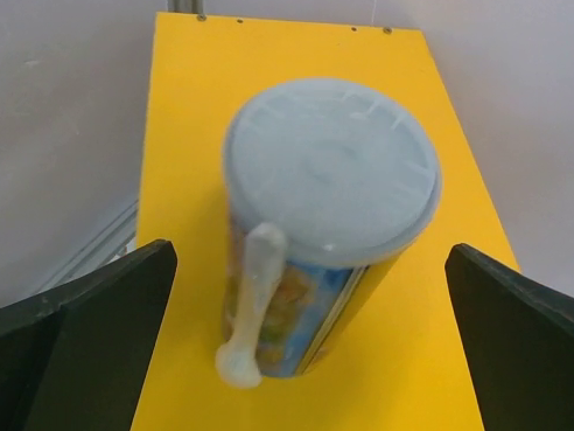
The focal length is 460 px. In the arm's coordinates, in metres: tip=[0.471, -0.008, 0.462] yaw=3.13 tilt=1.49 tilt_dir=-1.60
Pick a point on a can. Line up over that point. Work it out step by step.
Can: at (331, 167)
Going straight down, the gripper lands at: (304, 253)
Gap right in the picture ≈ 0.001 m
Gap up in the picture ≈ 0.007 m
Picture right, in the arm's axes = (cos(yaw), sin(yaw)) = (cos(3.13), sin(3.13)) = (-1.000, 0.012)
Picture up, in the arm's axes = (-sin(yaw), cos(yaw)) = (-0.012, -1.000)
Move = gap right · picture right + gap up · picture up = 0.001 · (-1.000, 0.012) + 0.007 · (-0.012, -1.000) = (-0.001, -0.007) m
New position = tip + move = (0.471, -0.008) + (-0.001, -0.007) = (0.470, -0.015) m
Length of the move = √((-0.001)² + (-0.007)²) = 0.007 m
Already lined up (within 0.02 m)? 0.007 < 0.02, so yes
